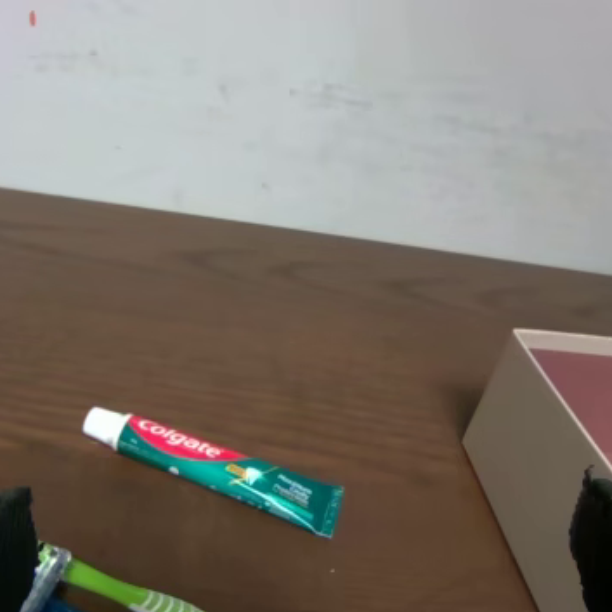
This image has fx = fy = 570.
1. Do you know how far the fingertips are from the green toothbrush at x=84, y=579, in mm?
approx. 191 millimetres
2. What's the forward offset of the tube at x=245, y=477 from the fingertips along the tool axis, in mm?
approx. 158 millimetres
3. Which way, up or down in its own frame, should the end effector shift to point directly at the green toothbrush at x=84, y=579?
down
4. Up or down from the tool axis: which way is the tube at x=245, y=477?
down
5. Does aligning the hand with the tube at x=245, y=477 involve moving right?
no
